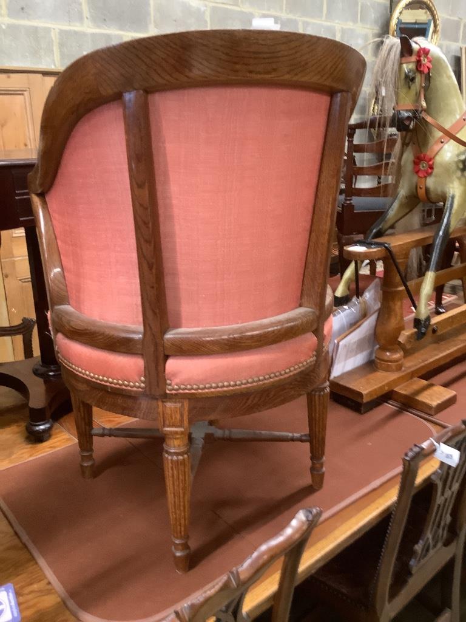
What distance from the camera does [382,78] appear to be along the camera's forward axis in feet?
5.16

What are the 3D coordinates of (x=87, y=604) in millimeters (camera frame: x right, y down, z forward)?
(-254, 511, 945)

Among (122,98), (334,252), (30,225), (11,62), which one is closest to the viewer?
(122,98)

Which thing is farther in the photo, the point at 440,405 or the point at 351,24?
the point at 351,24

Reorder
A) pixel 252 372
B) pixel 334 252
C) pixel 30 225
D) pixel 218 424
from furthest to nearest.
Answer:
pixel 334 252
pixel 218 424
pixel 30 225
pixel 252 372

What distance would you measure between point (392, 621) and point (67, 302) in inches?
51.1

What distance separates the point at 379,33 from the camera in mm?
3768

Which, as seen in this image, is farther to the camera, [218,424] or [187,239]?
[218,424]

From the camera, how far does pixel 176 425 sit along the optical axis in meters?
0.91

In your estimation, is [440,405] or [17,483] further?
[440,405]

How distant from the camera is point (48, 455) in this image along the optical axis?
1.39 meters

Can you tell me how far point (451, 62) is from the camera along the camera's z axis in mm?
4199

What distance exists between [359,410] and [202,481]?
0.56 meters

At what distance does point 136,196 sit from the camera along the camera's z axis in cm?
80

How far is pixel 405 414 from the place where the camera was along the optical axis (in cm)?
159

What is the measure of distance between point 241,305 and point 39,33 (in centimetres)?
204

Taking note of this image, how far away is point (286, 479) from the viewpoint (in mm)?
1268

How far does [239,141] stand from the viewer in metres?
0.81

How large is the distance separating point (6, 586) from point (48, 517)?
0.20 m

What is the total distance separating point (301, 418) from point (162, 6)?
2185 mm

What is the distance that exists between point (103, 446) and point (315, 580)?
24.4 inches

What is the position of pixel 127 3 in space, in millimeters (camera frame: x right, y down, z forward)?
(-495, -1446, 2553)

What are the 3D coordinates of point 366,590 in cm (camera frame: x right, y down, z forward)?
(29, 61, 118)
